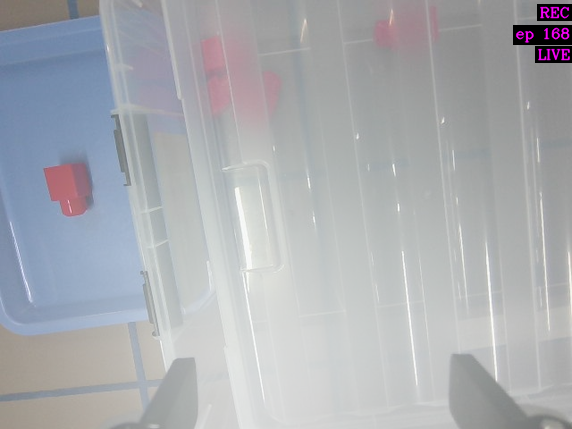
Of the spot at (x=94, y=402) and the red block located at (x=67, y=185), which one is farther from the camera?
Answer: The spot at (x=94, y=402), I'd say.
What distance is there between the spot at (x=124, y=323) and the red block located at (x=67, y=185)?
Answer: The distance is about 6.8 inches.
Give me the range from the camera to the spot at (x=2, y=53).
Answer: It's about 16.9 inches away.
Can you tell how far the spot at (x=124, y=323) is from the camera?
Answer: Approximately 19.4 inches.
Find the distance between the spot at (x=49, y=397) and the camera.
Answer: Estimated at 20.2 inches.
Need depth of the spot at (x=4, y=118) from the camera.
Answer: The camera is 18.0 inches from the spot at (x=4, y=118).
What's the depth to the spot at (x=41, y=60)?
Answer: 17.5 inches, roughly.
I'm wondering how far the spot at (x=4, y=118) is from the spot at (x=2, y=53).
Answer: About 2.7 inches apart.
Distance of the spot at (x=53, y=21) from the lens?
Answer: Close to 17.3 inches.
